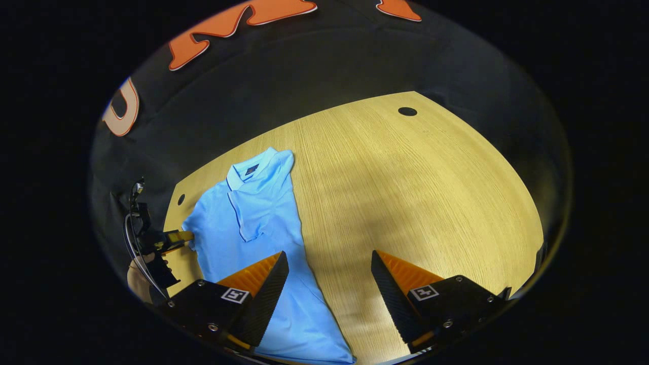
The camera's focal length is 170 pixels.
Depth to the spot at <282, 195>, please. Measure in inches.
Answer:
12 inches
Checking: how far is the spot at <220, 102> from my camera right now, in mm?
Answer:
322 millimeters
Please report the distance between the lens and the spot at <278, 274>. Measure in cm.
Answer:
11 centimeters
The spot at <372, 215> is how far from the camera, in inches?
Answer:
10 inches
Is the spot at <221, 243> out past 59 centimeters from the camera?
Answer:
no
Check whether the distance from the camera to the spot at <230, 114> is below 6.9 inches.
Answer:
no
